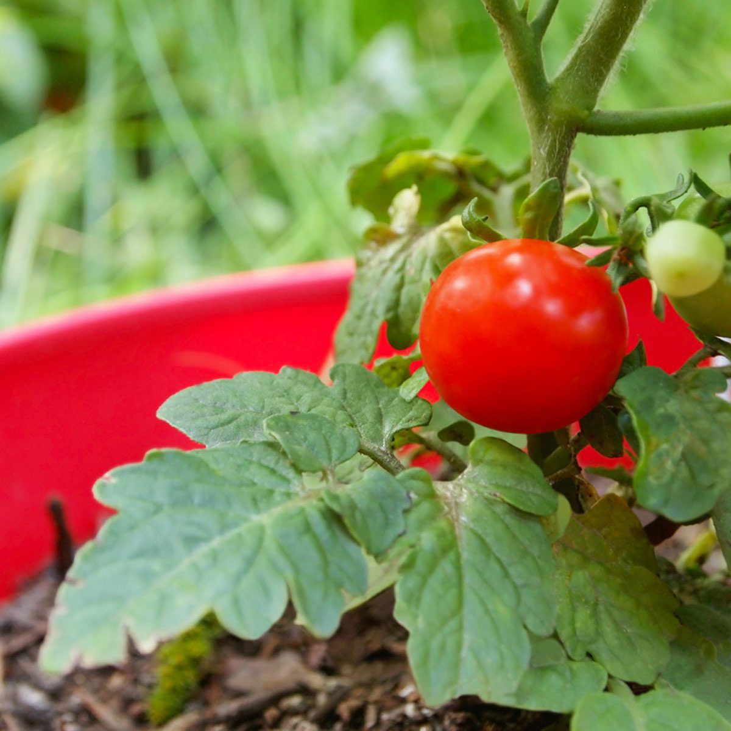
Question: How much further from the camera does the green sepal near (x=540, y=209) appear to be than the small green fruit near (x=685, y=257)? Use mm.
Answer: Approximately 24 millimeters

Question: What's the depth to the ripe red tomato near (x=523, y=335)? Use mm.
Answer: Approximately 172 millimeters

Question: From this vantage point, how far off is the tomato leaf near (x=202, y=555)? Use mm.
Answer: Approximately 162 millimeters

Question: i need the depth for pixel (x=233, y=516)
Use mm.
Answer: Approximately 167 millimeters

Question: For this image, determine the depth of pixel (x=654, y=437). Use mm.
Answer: Approximately 168 millimeters

